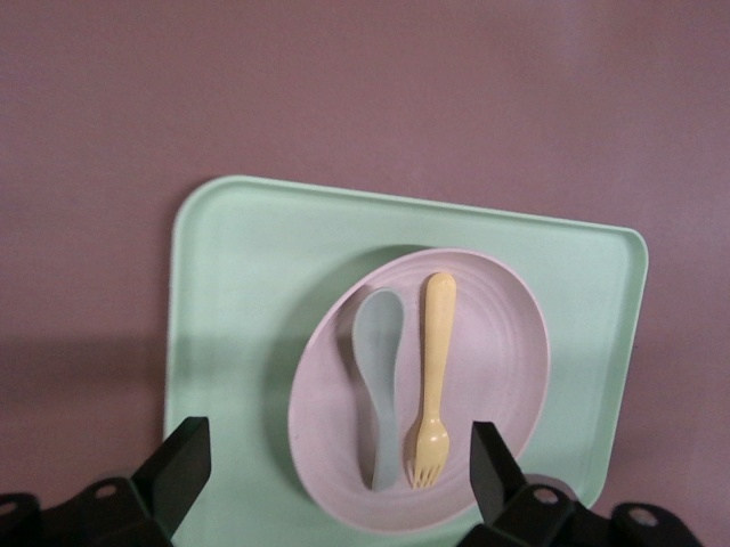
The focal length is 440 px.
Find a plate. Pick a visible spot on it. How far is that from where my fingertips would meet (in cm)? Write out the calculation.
Where the fingertips would meet: at (340, 445), depth: about 16.4 cm
Plate: at (497, 367), depth: about 32.7 cm
Forward = object depth - fingertip depth = 32.7 - 16.4 = 16.3 cm
Right of the fingertips: about 10.6 cm
Down from the fingertips: about 0.4 cm
Distance = sqrt(forward^2 + right^2 + down^2) = sqrt(16.3^2 + 10.6^2 + 0.4^2) = 19.4 cm
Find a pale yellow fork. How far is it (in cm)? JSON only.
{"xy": [431, 445], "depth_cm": 30.6}
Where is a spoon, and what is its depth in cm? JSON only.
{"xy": [379, 316], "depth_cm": 26.2}
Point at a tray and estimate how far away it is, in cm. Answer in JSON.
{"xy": [267, 251], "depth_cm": 24.9}
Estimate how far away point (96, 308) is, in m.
0.221
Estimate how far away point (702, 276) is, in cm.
42.9
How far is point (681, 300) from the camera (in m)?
0.422
